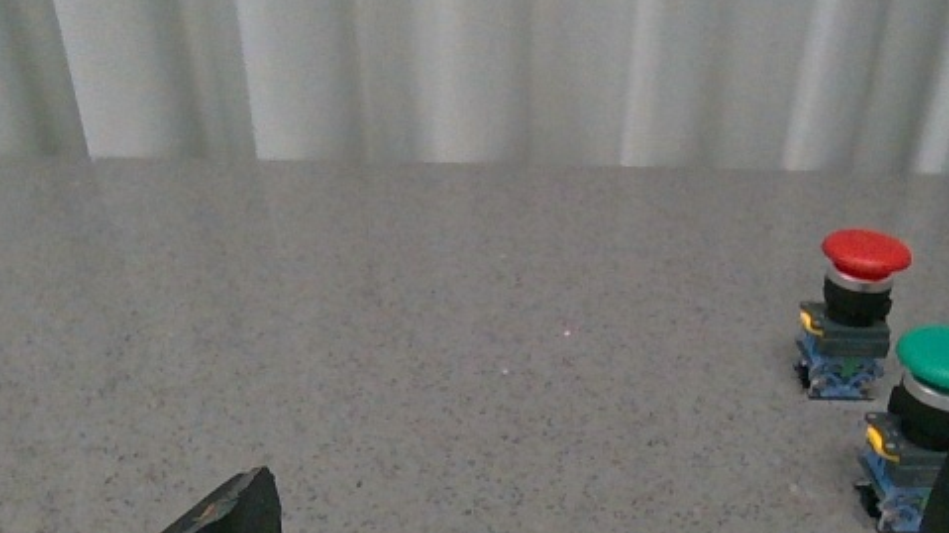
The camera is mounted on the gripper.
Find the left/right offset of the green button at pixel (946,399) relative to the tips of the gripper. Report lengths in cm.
right 14.1 centimetres

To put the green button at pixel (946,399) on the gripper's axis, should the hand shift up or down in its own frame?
down

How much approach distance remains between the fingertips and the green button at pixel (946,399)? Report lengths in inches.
5.8 inches

